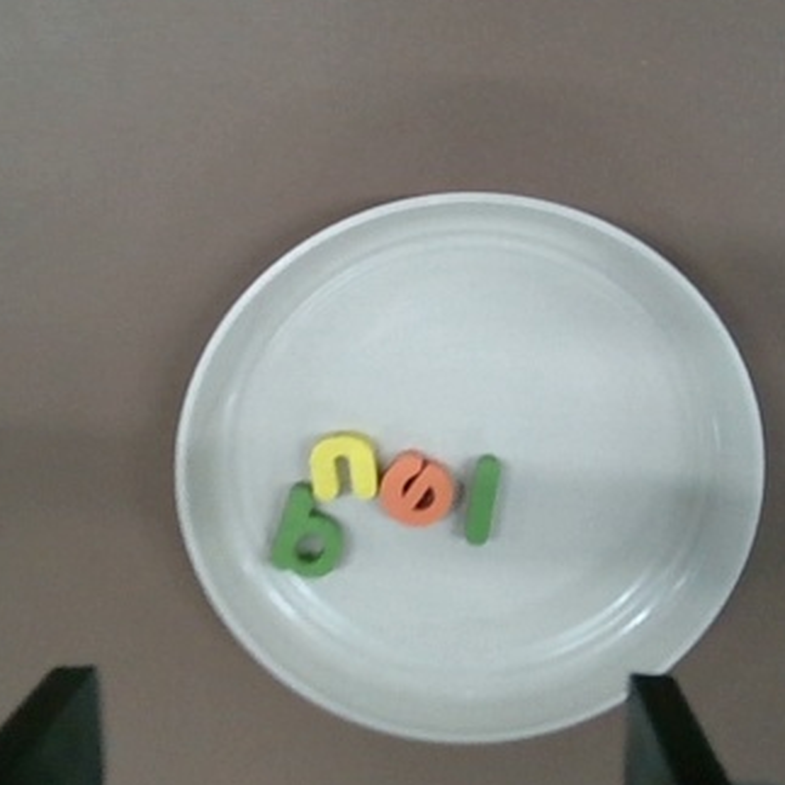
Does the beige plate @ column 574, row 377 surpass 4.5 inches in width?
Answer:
yes
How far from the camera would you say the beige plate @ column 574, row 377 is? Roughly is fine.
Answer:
approximately 33 centimetres
